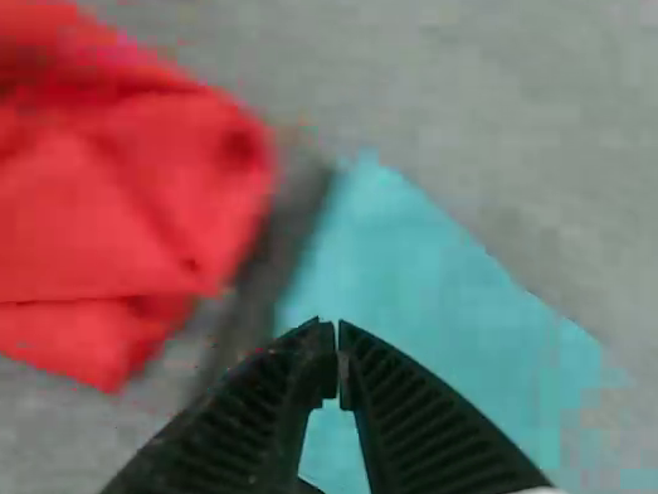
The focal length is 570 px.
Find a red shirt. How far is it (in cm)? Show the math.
Location: (96, 217)
Endpoints: (125, 35), (125, 382)
Apparent size = 382 - 35 = 347 px
True size ≈ 14.5 cm
Distance = focal length * true size / apparent size = 570 * 14.5 / 347 = 23.8 cm
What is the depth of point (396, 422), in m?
0.10
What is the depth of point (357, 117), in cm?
29.1
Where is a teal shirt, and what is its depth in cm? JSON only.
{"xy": [442, 344], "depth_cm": 27.6}
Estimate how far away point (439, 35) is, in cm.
31.0
